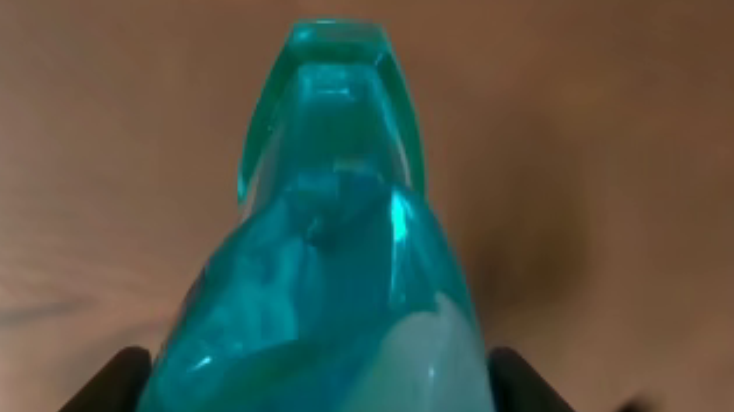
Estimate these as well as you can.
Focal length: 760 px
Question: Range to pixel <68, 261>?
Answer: 383 mm or so.

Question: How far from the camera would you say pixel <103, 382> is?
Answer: Approximately 83 mm.

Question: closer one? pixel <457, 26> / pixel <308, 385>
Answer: The nearer one is pixel <308, 385>.

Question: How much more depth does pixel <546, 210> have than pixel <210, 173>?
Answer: 192 mm behind.

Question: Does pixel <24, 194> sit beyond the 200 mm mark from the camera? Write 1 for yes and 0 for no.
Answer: 1

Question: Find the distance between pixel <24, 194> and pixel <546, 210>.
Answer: About 398 mm.

